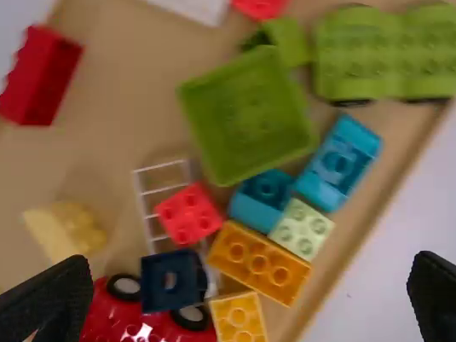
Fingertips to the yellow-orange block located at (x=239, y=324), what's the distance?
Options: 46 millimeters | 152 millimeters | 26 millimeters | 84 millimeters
152 millimeters
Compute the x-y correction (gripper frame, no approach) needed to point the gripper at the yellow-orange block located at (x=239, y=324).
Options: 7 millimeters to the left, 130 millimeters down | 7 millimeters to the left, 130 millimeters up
7 millimeters to the left, 130 millimeters down
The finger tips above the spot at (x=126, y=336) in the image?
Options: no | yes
yes
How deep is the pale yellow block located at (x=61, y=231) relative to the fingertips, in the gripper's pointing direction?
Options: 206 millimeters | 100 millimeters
100 millimeters
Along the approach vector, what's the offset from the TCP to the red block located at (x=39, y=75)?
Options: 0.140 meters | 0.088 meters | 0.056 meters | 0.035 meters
0.140 meters
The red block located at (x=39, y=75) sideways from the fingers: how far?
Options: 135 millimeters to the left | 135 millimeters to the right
135 millimeters to the left
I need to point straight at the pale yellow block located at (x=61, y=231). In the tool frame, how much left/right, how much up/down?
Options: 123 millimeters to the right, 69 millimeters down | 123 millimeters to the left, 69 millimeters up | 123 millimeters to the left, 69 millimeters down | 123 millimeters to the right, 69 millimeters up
123 millimeters to the left, 69 millimeters down
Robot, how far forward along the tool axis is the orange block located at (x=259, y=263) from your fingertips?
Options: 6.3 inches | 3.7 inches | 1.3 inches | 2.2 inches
3.7 inches
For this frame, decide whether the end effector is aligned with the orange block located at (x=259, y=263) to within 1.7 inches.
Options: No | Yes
No
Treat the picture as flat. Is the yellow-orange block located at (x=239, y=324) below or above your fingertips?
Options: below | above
below
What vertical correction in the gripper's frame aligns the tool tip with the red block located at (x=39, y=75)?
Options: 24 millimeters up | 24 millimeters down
24 millimeters up
